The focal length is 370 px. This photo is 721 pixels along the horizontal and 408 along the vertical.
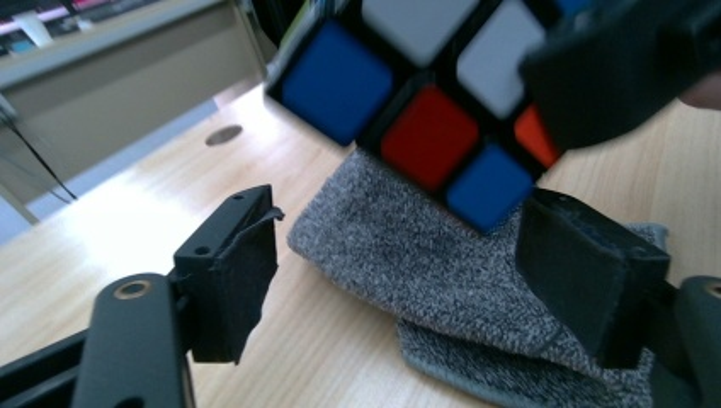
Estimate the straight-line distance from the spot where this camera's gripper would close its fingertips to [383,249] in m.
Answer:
0.068

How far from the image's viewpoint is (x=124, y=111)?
1385 millimetres

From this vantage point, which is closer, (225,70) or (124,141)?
(124,141)

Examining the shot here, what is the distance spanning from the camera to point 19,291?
0.305 meters

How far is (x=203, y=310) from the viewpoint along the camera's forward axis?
8.5 centimetres

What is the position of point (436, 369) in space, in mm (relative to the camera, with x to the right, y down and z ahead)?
(36, 77, 169)

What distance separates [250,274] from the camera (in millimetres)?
96

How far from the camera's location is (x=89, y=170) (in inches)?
53.63

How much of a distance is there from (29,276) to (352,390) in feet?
1.049

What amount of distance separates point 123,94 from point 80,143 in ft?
0.766

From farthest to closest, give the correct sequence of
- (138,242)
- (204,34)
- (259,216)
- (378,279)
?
(204,34)
(138,242)
(378,279)
(259,216)

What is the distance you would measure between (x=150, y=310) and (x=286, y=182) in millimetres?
272

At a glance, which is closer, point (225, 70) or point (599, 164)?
point (599, 164)

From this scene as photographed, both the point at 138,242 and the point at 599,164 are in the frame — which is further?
the point at 138,242

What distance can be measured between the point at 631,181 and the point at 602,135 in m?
0.232

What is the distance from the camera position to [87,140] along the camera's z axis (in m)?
1.321

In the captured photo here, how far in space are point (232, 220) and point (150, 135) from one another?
1.760m

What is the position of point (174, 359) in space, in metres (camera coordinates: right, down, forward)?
(-0.030, 0.026, 0.060)

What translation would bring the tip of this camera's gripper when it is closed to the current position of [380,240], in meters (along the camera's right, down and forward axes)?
(0.000, 0.012, 0.068)

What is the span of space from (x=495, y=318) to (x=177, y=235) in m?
0.267

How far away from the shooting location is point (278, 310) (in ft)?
0.742

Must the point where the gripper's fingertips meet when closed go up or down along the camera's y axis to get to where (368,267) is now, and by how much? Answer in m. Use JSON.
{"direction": "down", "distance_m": 0.024}

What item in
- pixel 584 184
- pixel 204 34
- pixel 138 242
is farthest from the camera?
pixel 204 34

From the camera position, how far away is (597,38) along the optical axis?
0.153ft

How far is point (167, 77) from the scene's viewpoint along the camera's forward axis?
4.833 ft

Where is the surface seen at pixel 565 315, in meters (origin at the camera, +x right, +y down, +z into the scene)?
(0.054, 0.029, 0.095)

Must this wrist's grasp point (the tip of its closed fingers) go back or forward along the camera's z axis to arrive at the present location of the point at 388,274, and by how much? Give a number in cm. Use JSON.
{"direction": "forward", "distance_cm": 6.1}
